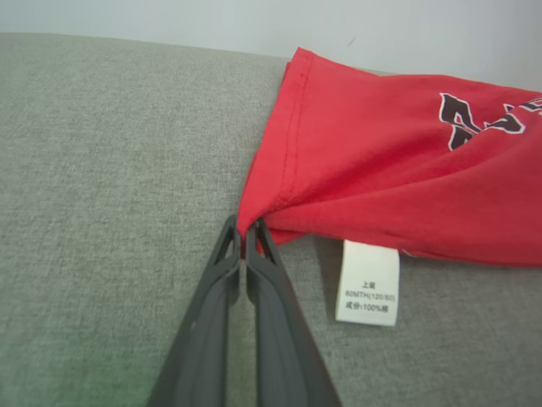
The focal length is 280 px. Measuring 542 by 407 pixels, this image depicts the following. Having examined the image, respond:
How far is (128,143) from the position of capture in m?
0.153

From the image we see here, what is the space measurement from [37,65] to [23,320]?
215 millimetres

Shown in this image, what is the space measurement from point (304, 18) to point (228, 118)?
404mm

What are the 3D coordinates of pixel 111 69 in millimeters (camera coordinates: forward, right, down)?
(214, -134, -113)

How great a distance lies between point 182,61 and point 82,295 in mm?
230

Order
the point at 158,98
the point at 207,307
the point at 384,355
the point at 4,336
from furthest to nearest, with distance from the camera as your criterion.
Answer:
1. the point at 158,98
2. the point at 384,355
3. the point at 4,336
4. the point at 207,307

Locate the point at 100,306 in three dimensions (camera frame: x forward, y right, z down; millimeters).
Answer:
(99, -65, 40)

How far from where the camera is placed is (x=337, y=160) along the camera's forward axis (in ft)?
0.534

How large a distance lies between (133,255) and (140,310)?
24 millimetres

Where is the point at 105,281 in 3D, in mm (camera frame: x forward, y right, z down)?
(105, -67, 32)

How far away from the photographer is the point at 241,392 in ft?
0.320

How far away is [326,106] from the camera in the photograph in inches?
8.22

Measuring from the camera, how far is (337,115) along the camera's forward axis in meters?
0.203

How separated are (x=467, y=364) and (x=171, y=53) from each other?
0.321 metres

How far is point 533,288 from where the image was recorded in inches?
6.31

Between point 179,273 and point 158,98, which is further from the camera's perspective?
point 158,98

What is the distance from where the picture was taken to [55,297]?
0.316 feet

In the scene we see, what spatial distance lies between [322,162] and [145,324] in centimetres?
11.8

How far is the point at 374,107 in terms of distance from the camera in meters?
0.224

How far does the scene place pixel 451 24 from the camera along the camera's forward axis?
0.548 m

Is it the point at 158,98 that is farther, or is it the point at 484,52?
the point at 484,52

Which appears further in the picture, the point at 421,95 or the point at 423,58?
the point at 423,58

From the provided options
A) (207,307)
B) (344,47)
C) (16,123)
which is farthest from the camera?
(344,47)
